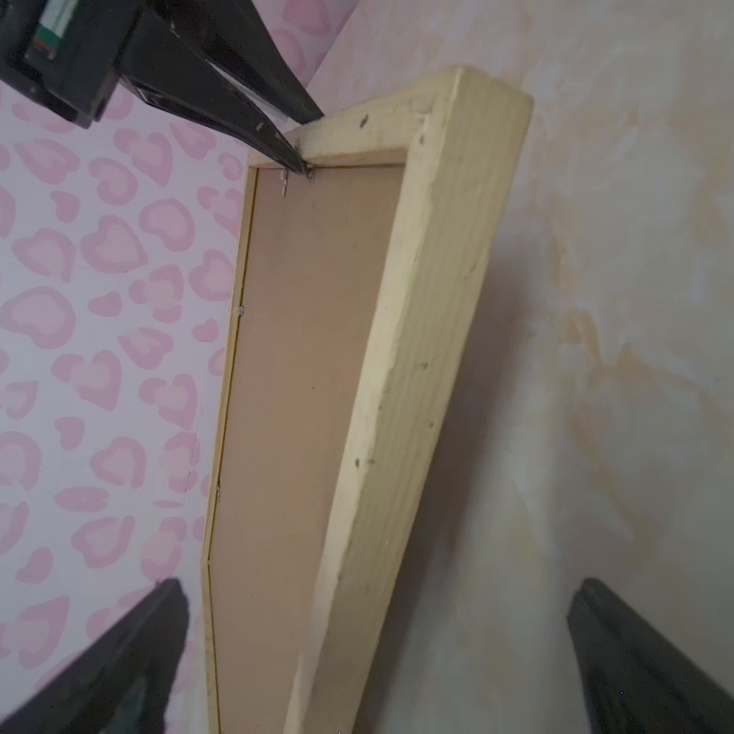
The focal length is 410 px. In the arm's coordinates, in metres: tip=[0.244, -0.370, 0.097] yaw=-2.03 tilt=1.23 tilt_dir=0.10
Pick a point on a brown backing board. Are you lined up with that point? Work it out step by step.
Brown backing board: pixel (319, 233)
Going straight down, the gripper lands at: (587, 595)
Error right in the picture ≈ -0.045 m
Error up in the picture ≈ 0.142 m
Picture right, in the arm's axes = (cos(yaw), sin(yaw)) = (cos(-2.03), sin(-2.03)) = (-0.443, -0.896)
Picture up, in the arm's axes = (-sin(yaw), cos(yaw)) = (0.896, -0.443)
Move = error right × picture right + error up × picture up = -0.045 × (-0.443, -0.896) + 0.142 × (0.896, -0.443) = (0.147, -0.023) m
New position = tip + move = (0.244, -0.370) + (0.147, -0.023) = (0.391, -0.393) m
Length of the move = √(0.147² + (-0.023)²) = 0.149 m
Lined up (within 0.02 m)? 0.149 ≥ 0.02, so no
